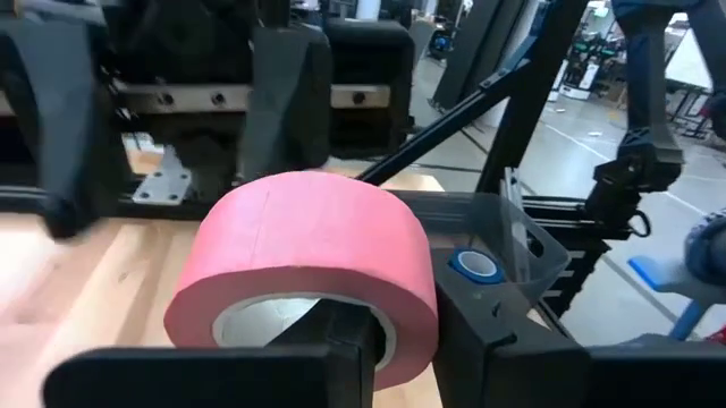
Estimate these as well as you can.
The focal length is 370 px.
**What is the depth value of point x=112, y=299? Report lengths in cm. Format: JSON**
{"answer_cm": 31.7}

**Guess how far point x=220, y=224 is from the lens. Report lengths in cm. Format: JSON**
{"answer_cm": 8.3}

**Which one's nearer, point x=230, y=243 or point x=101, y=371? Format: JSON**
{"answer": "point x=101, y=371"}

